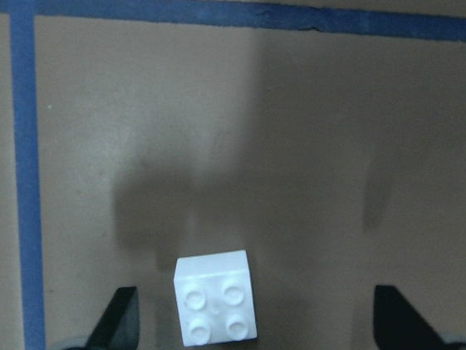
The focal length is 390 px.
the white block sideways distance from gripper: left 1.9cm
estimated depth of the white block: 16.8cm
